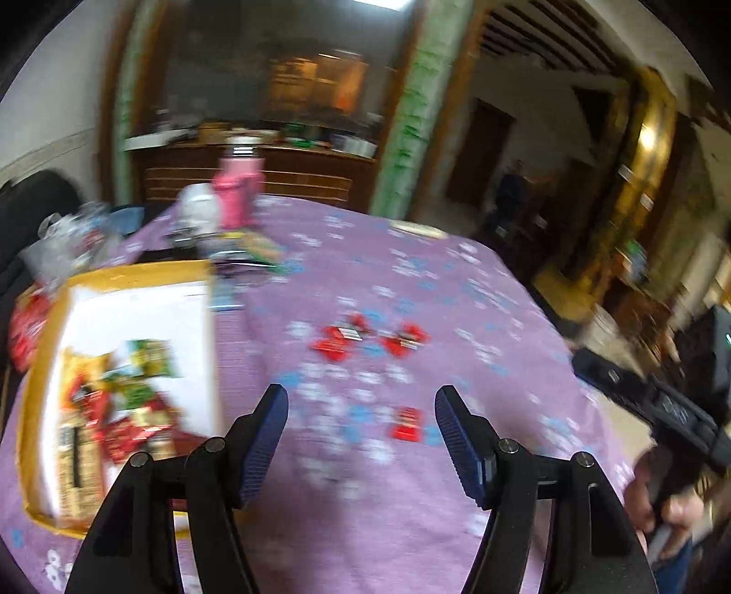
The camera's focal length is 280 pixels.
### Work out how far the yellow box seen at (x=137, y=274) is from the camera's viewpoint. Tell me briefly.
The depth is 0.28 m.

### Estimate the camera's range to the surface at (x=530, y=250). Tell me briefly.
Somewhere near 2.69 m.

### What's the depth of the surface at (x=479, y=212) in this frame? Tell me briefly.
Maybe 4.35 m.

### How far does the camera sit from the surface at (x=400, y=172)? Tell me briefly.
Estimated at 1.30 m.

